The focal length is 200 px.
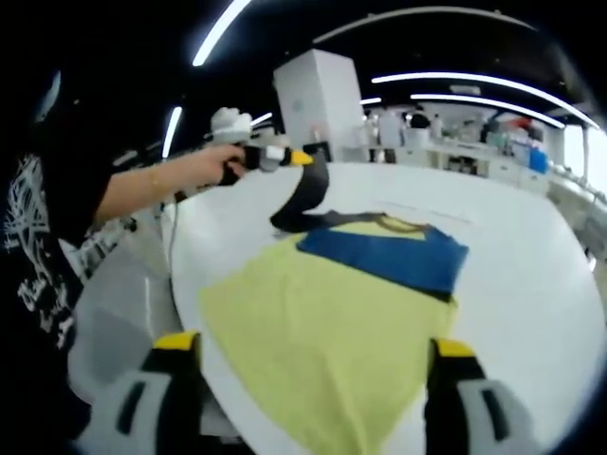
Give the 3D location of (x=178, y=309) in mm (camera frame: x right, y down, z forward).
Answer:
(-249, 124, 308)

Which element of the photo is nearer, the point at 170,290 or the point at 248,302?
the point at 248,302

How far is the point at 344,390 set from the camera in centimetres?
15.5

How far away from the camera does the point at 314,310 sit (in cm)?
25.2

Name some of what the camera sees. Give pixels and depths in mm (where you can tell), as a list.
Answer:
- garment (322, 322): 232 mm
- white desk (531, 275)

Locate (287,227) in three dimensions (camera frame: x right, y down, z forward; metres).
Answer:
(-0.050, -0.037, 0.455)

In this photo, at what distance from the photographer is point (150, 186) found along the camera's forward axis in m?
0.228

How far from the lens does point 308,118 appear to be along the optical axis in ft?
8.051

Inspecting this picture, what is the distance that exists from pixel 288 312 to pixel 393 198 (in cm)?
38.1

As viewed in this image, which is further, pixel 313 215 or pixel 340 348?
pixel 313 215

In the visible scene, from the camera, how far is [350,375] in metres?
0.166

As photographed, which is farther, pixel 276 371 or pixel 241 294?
pixel 241 294

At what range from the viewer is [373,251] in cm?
31.6

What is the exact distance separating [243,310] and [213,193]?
1.053 m

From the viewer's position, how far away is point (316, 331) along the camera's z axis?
224mm

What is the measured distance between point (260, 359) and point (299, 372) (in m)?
0.052

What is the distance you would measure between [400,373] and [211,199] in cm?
112.9

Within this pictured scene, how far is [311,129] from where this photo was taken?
8.302ft
